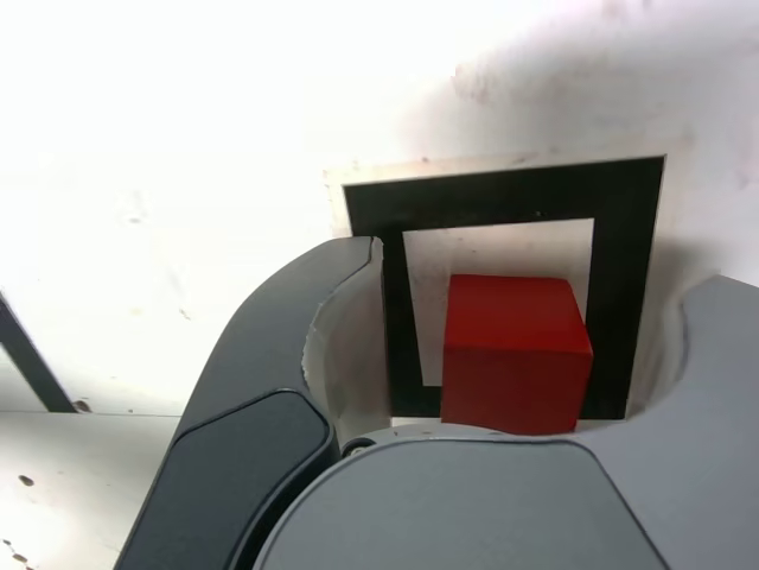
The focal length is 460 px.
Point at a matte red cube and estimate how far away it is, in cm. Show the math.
Pixel: (517, 355)
Edges: (443, 352), (592, 358)
Apparent size = √((592 - 443)² + (358 - 352)²) = 149 px
Actual size ≈ 4.0 cm
Distance from the camera = focal length × actual size / apparent size = 460 × 4.0 / 149 = 12.3 cm
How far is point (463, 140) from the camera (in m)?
0.140
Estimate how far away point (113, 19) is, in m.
0.140
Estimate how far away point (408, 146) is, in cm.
14.4
